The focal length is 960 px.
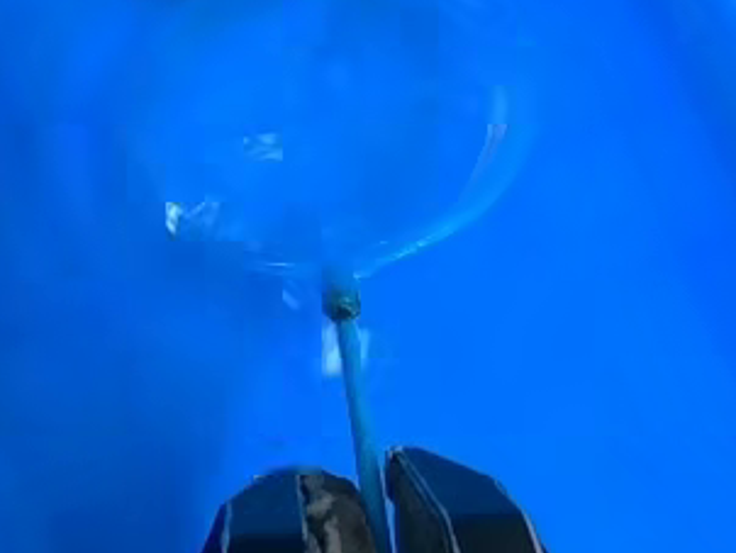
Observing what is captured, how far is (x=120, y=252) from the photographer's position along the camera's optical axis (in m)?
0.147

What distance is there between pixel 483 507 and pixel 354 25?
0.115 meters

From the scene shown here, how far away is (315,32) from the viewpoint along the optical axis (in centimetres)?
16.9

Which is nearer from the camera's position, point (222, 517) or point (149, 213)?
point (222, 517)

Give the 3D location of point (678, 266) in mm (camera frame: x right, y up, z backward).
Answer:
(55, 1, -176)

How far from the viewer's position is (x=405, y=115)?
0.169 metres

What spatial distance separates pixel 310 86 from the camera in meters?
0.165

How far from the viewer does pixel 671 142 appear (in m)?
0.185

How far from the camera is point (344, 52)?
16.9 cm

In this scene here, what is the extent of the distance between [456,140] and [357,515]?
102mm

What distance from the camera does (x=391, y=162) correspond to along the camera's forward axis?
6.49 inches

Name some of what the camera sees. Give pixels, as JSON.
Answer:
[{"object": "net", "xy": [322, 120]}]

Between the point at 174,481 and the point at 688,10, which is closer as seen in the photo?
the point at 174,481

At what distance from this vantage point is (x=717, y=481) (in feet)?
0.536

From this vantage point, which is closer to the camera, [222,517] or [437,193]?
[222,517]

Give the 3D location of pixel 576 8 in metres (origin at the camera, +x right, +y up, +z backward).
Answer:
(0.038, 0.049, -0.188)
